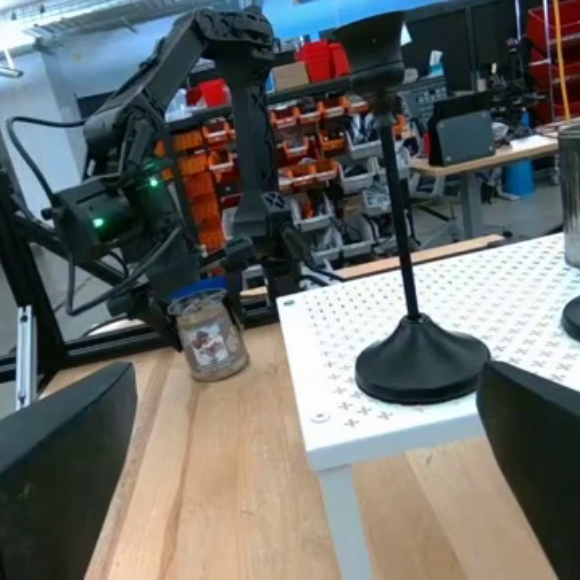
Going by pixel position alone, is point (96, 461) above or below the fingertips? Below
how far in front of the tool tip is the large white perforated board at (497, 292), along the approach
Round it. Approx. 23 cm
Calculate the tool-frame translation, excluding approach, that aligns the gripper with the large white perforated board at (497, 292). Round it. Right by 15 cm / down by 7 cm
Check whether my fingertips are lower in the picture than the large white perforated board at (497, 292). Yes
